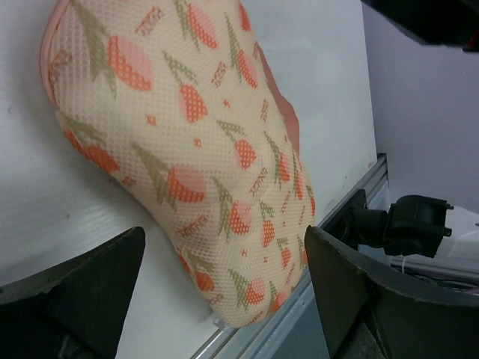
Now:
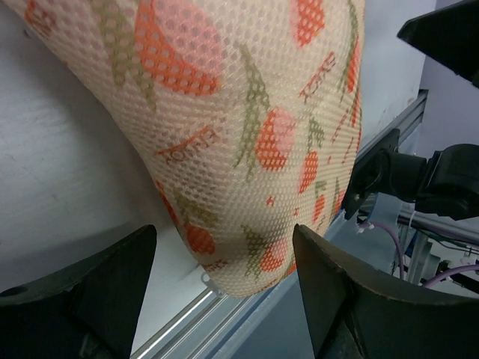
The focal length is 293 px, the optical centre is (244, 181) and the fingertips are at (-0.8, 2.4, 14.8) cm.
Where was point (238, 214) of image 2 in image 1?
[225, 262]
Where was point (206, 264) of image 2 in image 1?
[210, 298]
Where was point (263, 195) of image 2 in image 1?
[239, 249]
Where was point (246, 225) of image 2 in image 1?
[231, 269]
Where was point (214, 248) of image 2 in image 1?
[213, 286]
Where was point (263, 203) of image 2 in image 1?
[239, 254]
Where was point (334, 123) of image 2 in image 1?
[280, 201]
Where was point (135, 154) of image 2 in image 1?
[164, 233]
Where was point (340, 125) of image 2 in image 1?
[285, 201]
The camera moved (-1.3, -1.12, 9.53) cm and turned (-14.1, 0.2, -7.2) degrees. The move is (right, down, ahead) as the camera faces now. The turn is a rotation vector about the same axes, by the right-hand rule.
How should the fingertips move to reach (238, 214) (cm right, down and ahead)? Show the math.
In image 1: (225, 262)
Lens distortion: small
Corrected for the turn = (225, 262) rotated by (14.1, -0.2, 7.2) degrees = (219, 185)
Disparity in y = 185 - 214 = -29 px
Pixels from centre = 185 - 181 = 4 px
Depth = (focal length * move down - pixels from centre * move ahead) / disparity = (293 * (-1.12) - 4 * 9.53) / (-29) = (-328.16 - 38.12) / (-29) = -366.28 / (-29) = 12.6 cm
Right of the camera = (x - centre x) * depth / focal length = (238 - 244) * 12.6 / 293 = -0.3 cm
Down from the camera = (y - centre y) * depth / focal length = (214 - 181) * 12.6 / 293 = 1.4 cm
Offset = (right, down, depth) - fingertips = (-0.3, 1.4, 12.6) - (-0.8, 2.4, 14.8) = (0.5, -1.0, -2.2) cm
If I closed now, would that point be between the fingertips? no
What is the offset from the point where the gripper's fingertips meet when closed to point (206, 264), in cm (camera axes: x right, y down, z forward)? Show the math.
In image 1: (210, 298)
Lens distortion: small
Corrected for the turn = (210, 298) rotated by (14.1, -0.2, 7.2) degrees = (202, 216)
Disparity in y = 216 - 264 = -48 px
Pixels from centre = 216 - 181 = 35 px
Depth = (focal length * move down - pixels from centre * move ahead) / disparity = (293 * (-1.12) - 35 * 9.53) / (-48) = (-328.16 - 333.55) / (-48) = -661.71 / (-48) = 13.8 cm
Right of the camera = (x - centre x) * depth / focal length = (206 - 244) * 13.8 / 293 = -1.8 cm
Down from the camera = (y - centre y) * depth / focal length = (264 - 181) * 13.8 / 293 = 3.9 cm
Offset = (right, down, depth) - fingertips = (-1.8, 3.9, 13.8) - (-0.8, 2.4, 14.8) = (-1.0, 1.5, -1.0) cm
If I closed now, would that point be between the fingertips? yes
